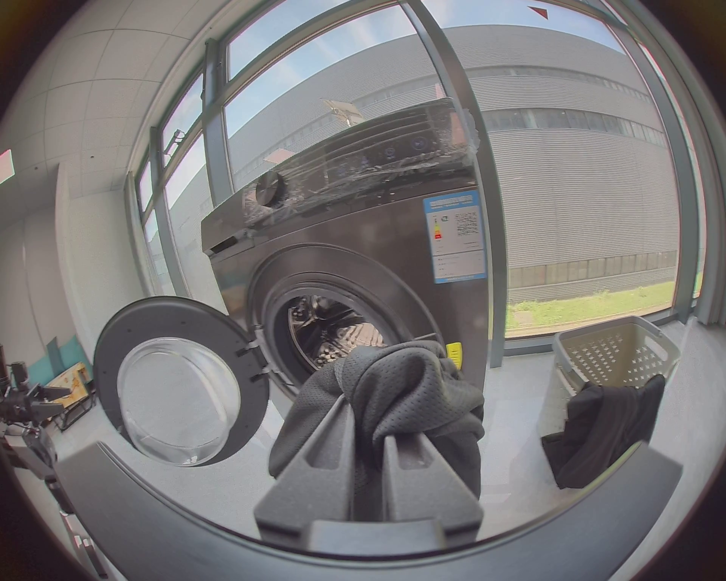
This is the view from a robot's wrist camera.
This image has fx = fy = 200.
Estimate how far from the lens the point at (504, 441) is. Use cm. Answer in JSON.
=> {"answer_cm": 44.6}
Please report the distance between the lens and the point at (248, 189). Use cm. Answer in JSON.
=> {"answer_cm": 31.0}
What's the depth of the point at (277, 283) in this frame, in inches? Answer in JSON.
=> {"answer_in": 14.2}
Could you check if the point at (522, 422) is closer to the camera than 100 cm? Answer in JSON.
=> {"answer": true}
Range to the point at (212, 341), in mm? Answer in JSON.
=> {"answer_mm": 358}
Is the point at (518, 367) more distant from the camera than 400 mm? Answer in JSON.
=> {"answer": true}
